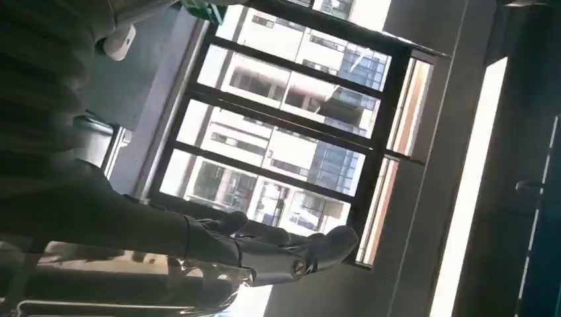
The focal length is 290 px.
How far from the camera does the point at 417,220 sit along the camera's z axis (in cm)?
255.8

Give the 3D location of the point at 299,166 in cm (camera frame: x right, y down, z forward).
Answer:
(18.2, 5.4, 283.9)

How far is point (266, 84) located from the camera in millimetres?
2883

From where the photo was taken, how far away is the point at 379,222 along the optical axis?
270.2 cm

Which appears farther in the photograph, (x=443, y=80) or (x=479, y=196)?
(x=443, y=80)

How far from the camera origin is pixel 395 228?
2610mm

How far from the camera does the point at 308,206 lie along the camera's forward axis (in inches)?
110.33

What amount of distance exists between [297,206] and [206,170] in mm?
958

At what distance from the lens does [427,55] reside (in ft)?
9.291

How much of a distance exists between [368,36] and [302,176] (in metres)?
1.528

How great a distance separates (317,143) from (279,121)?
43.3 cm

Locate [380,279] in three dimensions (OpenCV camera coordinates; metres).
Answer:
(0.890, 1.071, 2.554)

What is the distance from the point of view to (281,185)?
2.820 m

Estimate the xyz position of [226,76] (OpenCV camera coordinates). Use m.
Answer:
(-0.547, -0.852, 2.879)

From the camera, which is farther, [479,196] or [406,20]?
[406,20]

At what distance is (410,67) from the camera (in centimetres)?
285.5

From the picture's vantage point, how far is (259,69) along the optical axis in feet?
9.487

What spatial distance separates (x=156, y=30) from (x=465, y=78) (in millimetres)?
2848

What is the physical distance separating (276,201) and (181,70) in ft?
4.852

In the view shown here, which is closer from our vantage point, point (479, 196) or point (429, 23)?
point (479, 196)

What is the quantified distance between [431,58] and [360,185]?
57.54 inches
